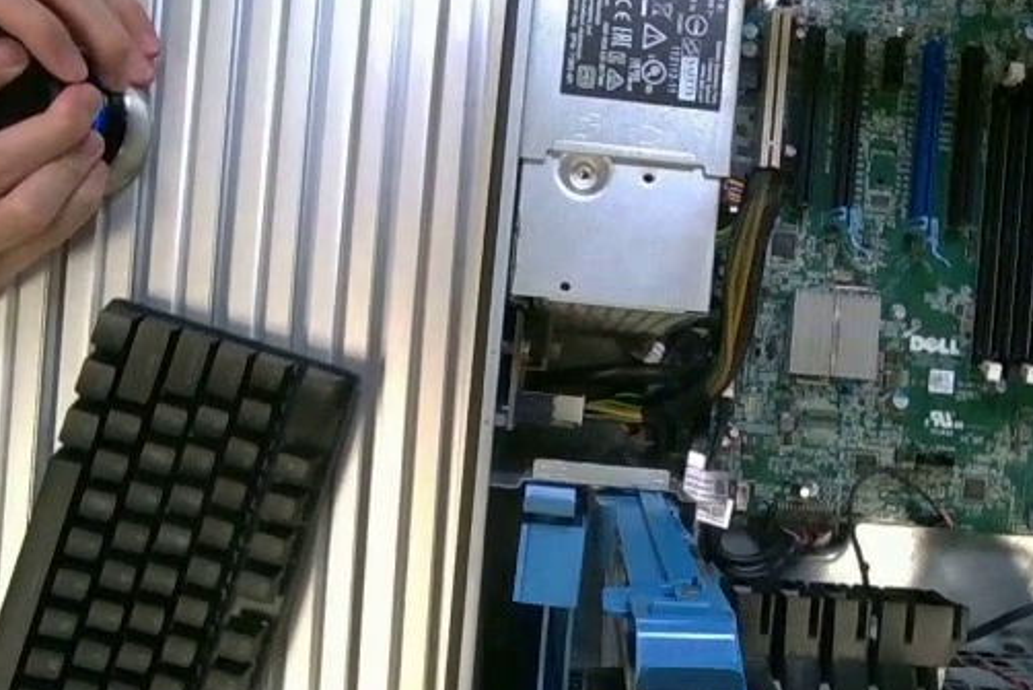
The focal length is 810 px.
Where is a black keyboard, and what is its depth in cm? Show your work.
Pixel: (173, 513)
Endpoints: (14, 570), (261, 655)
Apparent size = sqrt((261 - 14)^2 + (655 - 570)^2) = 261 px
Real size ≈ 11.9 cm
Distance from the camera = focal length * real size / apparent size = 810 * 11.9 / 261 = 36.9 cm
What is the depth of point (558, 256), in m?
0.250
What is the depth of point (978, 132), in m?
0.404
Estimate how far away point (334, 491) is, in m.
0.411
